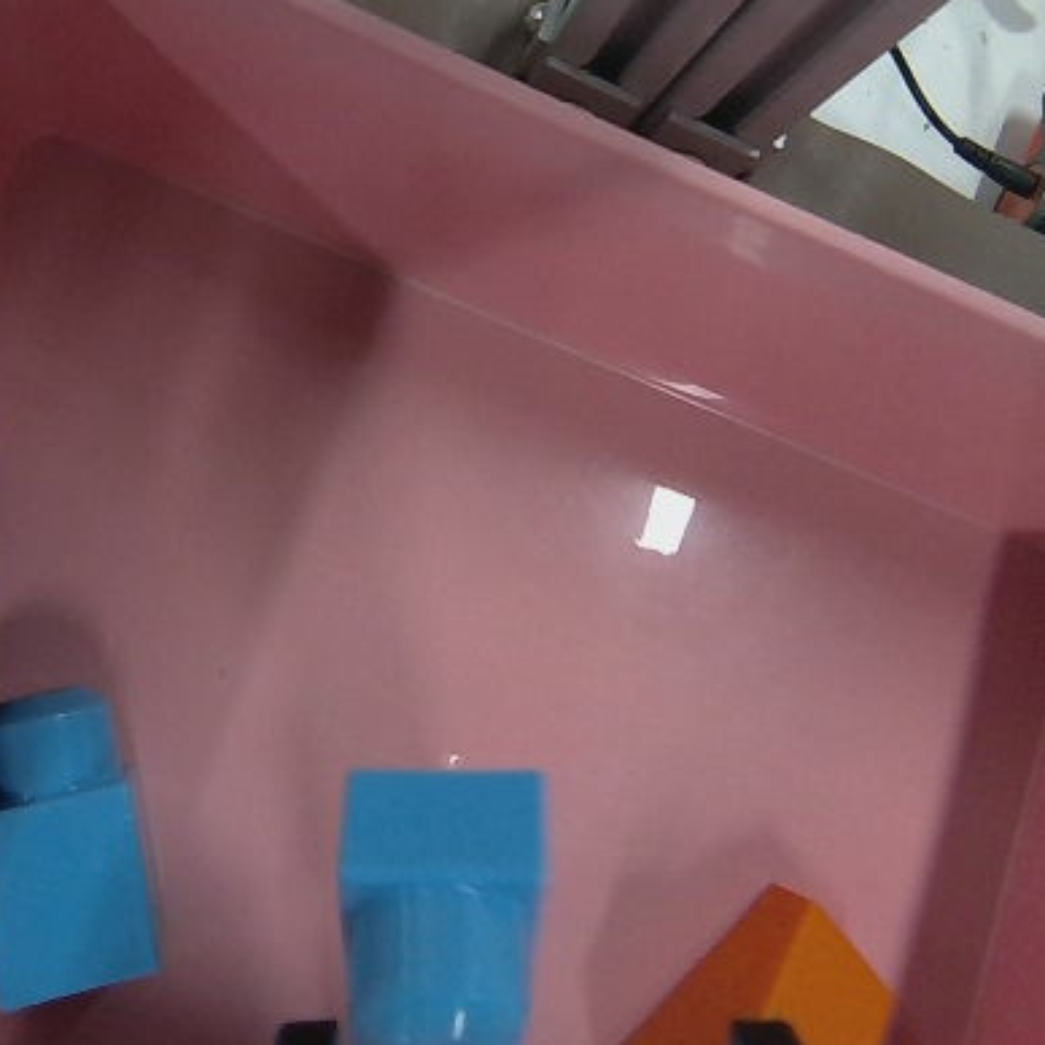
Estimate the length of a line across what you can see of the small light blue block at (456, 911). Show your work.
Actual size ≈ 2.6 cm
Edge pixels: (343, 911), (537, 911)
Size in pixels = 537 - 343 = 194 px
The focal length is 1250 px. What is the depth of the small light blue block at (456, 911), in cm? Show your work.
Depth = focal length · actual size / size in pixels = 1250 · 2.6 / 194 = 16.8 cm
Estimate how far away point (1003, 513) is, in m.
0.328
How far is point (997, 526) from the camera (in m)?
0.339
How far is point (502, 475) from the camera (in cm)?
31.4
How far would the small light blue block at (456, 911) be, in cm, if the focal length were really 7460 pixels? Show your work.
Depth = focal length · actual size / size in pixels = 7460 · 2.6 / 194 = 100.0 cm
